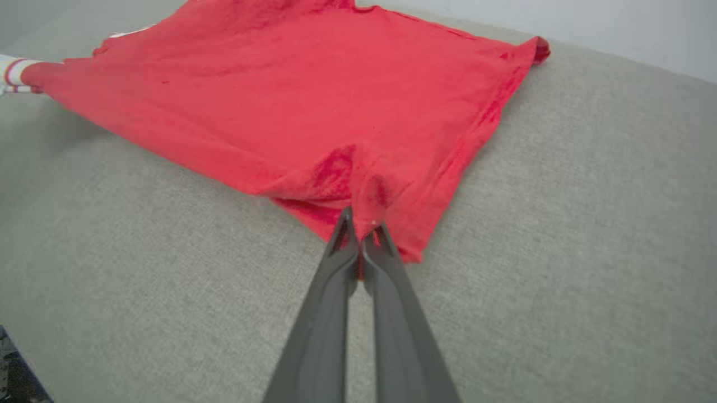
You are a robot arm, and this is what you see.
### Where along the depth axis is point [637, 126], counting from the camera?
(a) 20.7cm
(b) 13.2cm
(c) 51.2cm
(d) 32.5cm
(a) 20.7cm

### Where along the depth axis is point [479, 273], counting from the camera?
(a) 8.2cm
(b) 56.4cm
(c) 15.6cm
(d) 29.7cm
(c) 15.6cm

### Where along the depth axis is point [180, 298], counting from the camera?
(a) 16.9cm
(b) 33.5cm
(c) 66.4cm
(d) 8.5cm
(a) 16.9cm

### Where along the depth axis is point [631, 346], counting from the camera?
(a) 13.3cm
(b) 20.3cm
(a) 13.3cm

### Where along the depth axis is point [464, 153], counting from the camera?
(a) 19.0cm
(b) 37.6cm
(a) 19.0cm

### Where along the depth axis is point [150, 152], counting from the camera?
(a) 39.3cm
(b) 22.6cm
(b) 22.6cm

